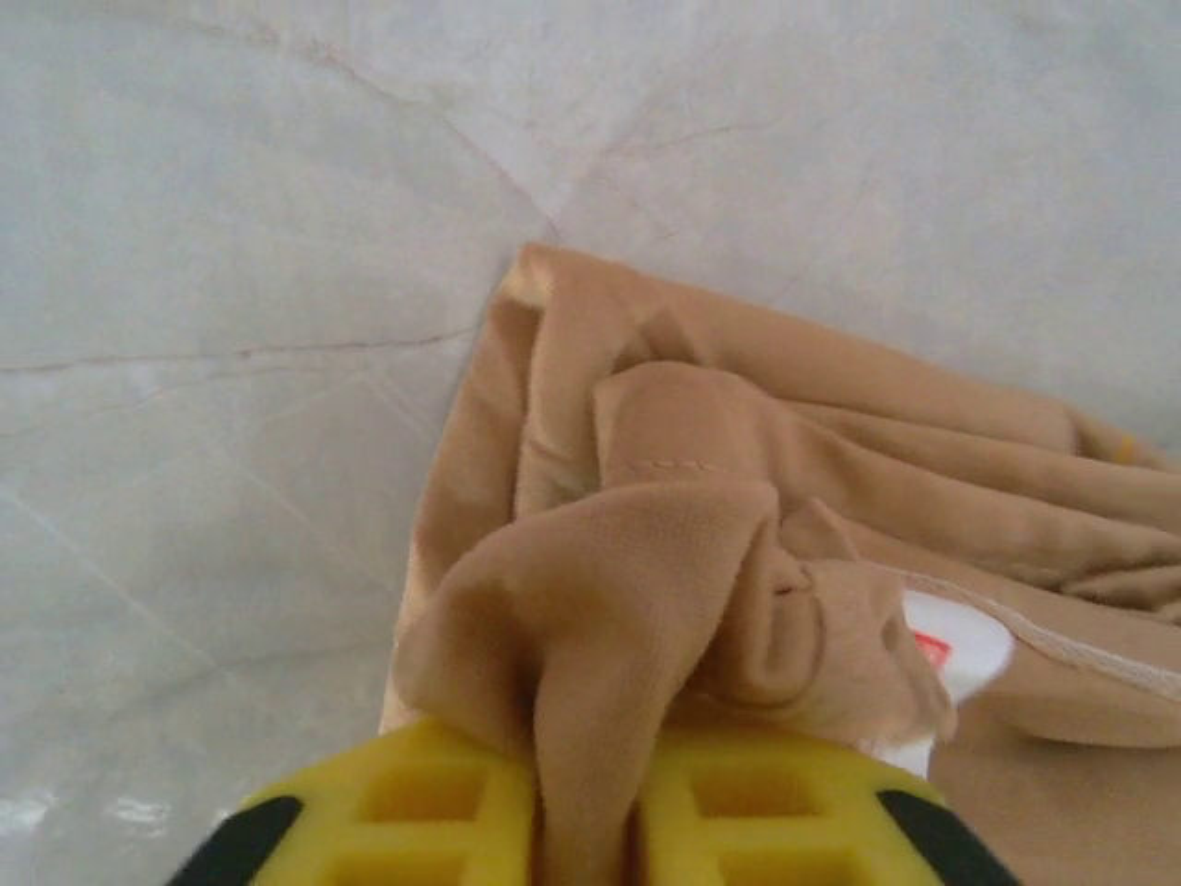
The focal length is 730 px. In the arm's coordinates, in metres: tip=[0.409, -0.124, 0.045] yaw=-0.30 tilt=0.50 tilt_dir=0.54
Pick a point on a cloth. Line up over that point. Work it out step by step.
Cloth: pixel (584, 549)
Going straight down, the gripper lands at: (533, 653)
Gap right in the image ~ -0.009 m (as if seen from straight overhead; perspective puts the point's pixel right of the landing spot)
Gap up in the image ~ 0.028 m
Image right, in the arm's axes = (cos(yaw), sin(yaw)) = (cos(-0.30), sin(-0.30)) = (0.955, -0.296)
Image up, in the arm's axes = (-sin(yaw), cos(yaw)) = (0.296, 0.955)
Move = gap right * image right + gap up * image up = -0.009 * (0.955, -0.296) + 0.028 * (0.296, 0.955) = (0.000, 0.029) m
New position = tip + move = (0.409, -0.124) + (0.000, 0.029) = (0.409, -0.095) m
Length of the move = sqrt(0.000**2 + 0.029**2) = 0.029 m
Lined up already (within 0.02 m)? 0.029 >= 0.02, so no
